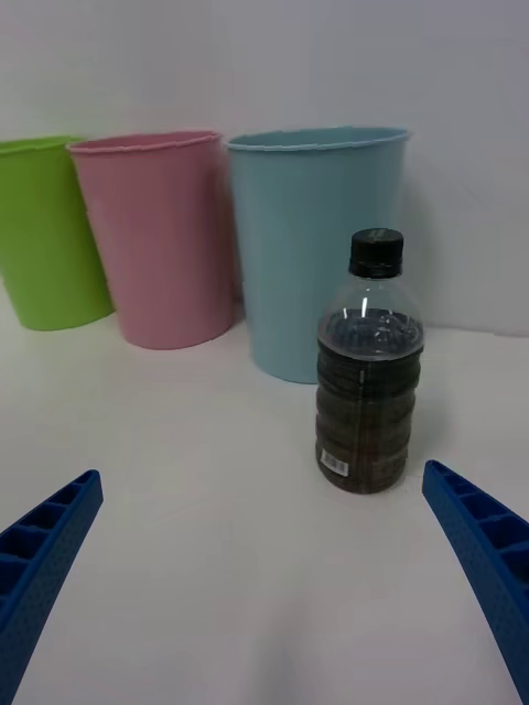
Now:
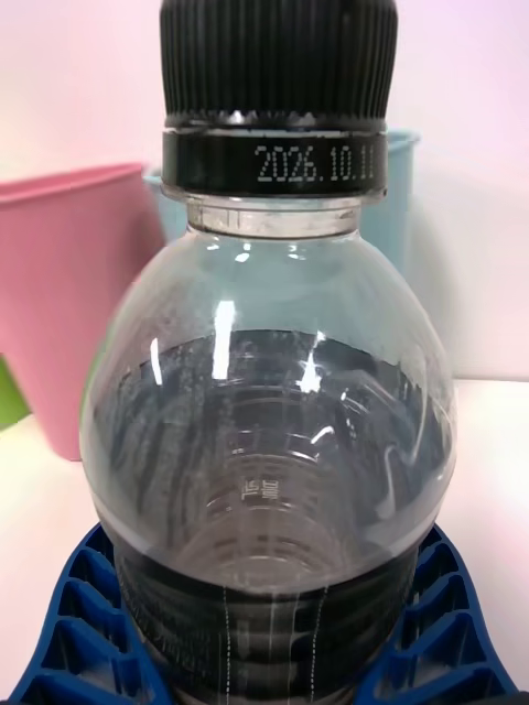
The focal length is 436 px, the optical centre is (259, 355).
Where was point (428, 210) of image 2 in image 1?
[423, 187]
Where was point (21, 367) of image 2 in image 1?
[112, 267]
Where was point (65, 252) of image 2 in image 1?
[159, 185]
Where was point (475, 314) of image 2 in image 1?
[452, 273]
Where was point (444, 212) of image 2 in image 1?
[436, 189]
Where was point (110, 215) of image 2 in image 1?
[192, 163]
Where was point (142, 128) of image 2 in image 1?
[218, 100]
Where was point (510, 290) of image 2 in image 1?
[480, 256]
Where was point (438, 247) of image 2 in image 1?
[428, 216]
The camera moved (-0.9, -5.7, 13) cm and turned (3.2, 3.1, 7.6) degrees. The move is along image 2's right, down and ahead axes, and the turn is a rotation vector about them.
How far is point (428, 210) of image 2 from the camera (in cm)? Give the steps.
In image 1: (423, 187)
Lens distortion: small
Without the rotation = (423, 187) rotated by (-3.2, -3.1, -7.6) degrees = (373, 199)
Shift in x = 373 − 428 = -55 px
Pixels from centre = 373 − 259 = 114 px
Depth = (focal length × move right − pixels from centre × move ahead) / shift = (436 × (-0.9) − 114 × 13) / (-55) = (-392.4 − 1482) / (-55) = -1874.4 / (-55) = 34.1 cm
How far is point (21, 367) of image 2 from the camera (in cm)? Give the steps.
In image 1: (112, 267)
Lens distortion: small
Without the rotation = (112, 267) rotated by (-3.2, -3.1, -7.6) degrees = (78, 312)
Shift in x = 78 − 21 = 57 px
Pixels from centre = 78 − 259 = -181 px
Depth = (focal length × move right − pixels from centre × move ahead) / shift = (436 × (-0.9) − (-181) × 13) / 57 = (-392.4 − (-2353)) / 57 = 1960.6 / 57 = 34.4 cm
